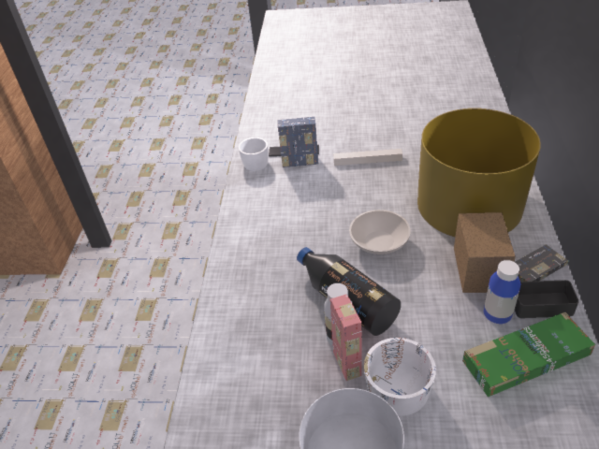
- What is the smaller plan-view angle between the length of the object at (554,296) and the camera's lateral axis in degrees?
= 0
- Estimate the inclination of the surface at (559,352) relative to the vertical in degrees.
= 89
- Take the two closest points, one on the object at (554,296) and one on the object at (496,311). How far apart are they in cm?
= 0.5
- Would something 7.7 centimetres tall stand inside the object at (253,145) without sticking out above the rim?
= No
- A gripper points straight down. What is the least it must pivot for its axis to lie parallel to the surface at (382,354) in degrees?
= 6
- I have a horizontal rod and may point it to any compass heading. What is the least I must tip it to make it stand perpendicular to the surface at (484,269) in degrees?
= 0
